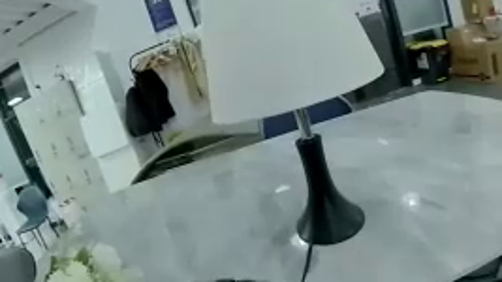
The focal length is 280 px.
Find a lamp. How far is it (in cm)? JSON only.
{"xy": [284, 29], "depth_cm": 24.8}
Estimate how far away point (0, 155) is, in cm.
371.2
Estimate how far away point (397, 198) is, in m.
0.38
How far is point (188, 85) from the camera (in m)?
3.29
